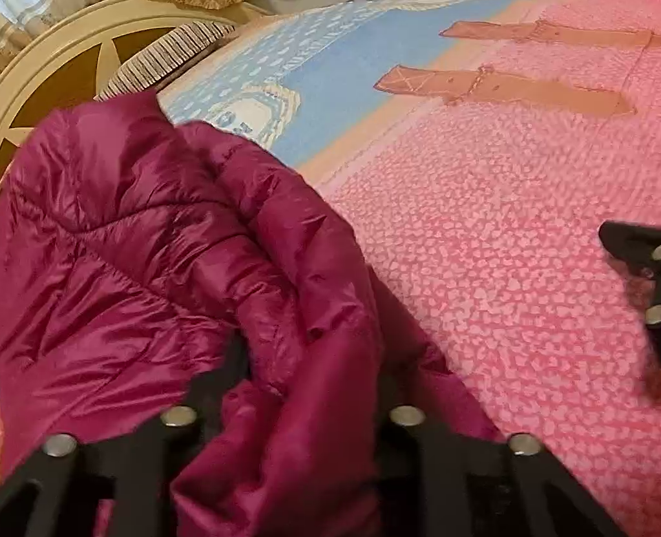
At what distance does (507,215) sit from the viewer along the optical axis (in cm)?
20.3

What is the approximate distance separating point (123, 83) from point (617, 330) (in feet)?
5.08

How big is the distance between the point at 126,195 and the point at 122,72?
57.46 inches

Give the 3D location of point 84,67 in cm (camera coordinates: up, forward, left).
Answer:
(85.0, 129.8, 103.8)

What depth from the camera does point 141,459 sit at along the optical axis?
0.209ft

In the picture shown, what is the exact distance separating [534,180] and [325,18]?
2.543 feet

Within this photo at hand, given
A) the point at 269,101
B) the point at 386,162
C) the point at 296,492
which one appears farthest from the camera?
the point at 269,101

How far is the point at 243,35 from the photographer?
4.044 ft

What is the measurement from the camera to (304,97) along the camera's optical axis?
475 millimetres

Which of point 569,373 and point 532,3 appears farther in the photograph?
point 532,3

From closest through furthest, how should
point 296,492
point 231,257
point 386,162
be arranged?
point 296,492, point 231,257, point 386,162

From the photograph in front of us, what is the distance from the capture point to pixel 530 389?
13.8 centimetres

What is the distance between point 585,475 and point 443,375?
0.07 metres

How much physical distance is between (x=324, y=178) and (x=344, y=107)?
0.417 feet

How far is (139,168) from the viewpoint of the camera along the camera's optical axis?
0.14m

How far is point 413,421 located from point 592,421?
8.9 cm

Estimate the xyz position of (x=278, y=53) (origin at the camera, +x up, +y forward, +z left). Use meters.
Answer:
(0.436, 0.719, 0.098)

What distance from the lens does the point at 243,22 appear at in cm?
151.4

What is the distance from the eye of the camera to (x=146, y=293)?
0.452ft

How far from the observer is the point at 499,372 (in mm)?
150

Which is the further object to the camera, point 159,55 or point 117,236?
point 159,55

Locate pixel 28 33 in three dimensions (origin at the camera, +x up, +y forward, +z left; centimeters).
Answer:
(101.0, 112.3, 129.3)
